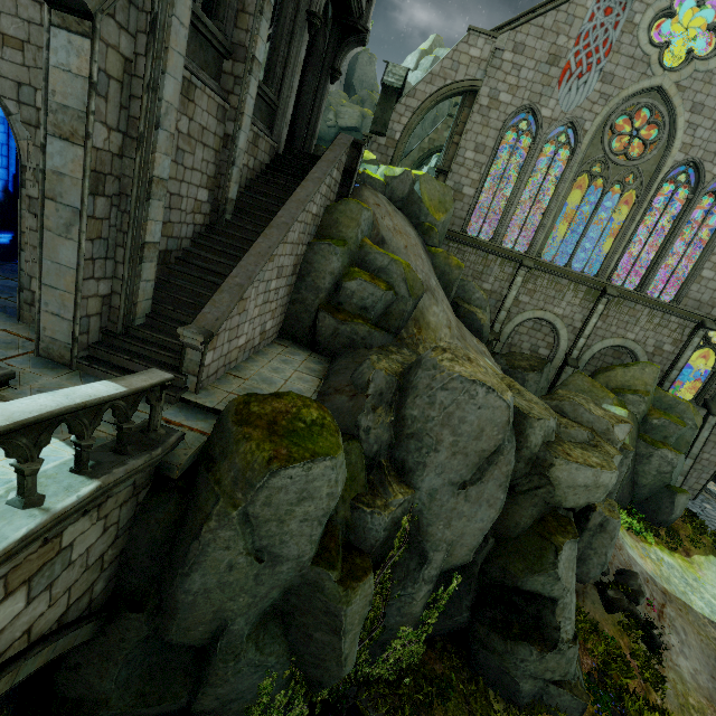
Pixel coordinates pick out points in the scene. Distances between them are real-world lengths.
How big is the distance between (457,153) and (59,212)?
19.2 m

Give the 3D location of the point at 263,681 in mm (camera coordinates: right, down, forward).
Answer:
(-1771, 6068, 6707)

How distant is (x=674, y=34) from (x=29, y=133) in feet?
107

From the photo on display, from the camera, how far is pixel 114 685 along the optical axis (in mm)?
5871

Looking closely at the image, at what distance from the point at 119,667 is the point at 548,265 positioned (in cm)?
2305

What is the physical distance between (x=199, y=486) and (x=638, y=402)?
73.0ft

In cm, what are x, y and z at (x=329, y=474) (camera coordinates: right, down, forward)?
(-49, 201, 616)

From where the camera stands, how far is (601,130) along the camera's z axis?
61.5ft

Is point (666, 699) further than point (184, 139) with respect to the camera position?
Yes

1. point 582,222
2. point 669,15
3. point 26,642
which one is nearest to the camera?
point 26,642

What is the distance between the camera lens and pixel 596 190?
114ft

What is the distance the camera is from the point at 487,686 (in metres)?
9.68

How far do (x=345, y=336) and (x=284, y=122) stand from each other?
785 centimetres

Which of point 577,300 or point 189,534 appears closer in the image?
point 189,534

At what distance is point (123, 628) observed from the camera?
5.73 metres

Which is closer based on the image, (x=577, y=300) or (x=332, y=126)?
(x=577, y=300)

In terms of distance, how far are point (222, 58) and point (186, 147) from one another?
108 inches

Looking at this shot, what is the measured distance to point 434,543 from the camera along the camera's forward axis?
28.0 feet

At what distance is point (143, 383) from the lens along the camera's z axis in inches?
193

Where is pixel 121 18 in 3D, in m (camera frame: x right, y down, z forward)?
(-3.82, -5.48, 5.77)

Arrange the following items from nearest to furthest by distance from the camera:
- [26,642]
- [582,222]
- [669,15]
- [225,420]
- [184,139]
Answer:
[26,642]
[225,420]
[184,139]
[669,15]
[582,222]

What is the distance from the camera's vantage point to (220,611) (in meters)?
5.95

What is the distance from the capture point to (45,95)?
5.80 metres
